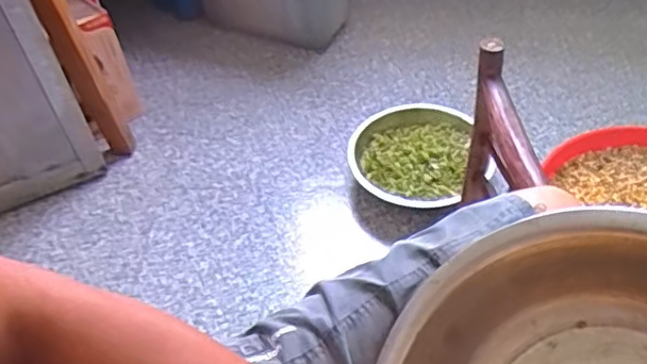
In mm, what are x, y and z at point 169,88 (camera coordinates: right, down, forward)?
(-311, -193, 1418)

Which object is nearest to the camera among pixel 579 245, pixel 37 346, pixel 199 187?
pixel 37 346

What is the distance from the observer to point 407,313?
0.496m

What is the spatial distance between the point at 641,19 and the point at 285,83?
0.984m

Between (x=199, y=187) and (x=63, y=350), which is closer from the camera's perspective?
(x=63, y=350)

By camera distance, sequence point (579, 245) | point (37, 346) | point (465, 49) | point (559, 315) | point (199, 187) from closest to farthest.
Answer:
point (37, 346) < point (579, 245) < point (559, 315) < point (199, 187) < point (465, 49)

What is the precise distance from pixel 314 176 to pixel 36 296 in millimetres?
896

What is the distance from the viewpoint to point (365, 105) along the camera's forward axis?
139.4 cm

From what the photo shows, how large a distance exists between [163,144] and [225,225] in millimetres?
245

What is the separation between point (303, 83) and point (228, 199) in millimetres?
353

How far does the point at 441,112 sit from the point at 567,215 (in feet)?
2.704

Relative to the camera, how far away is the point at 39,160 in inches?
46.03

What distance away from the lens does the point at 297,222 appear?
1178mm

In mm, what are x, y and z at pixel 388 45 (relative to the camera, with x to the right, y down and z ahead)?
(160, -325, 1521)

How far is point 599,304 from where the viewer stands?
51.1 centimetres

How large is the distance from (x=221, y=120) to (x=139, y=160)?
0.177m

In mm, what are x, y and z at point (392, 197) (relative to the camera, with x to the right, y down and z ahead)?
(128, 28, 1156)

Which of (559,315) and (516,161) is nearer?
(559,315)

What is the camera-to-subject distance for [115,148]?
4.274 feet

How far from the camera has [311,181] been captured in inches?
48.99

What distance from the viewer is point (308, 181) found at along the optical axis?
1.245m

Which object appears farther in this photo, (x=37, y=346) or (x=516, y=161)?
(x=516, y=161)

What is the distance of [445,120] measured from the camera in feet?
4.161
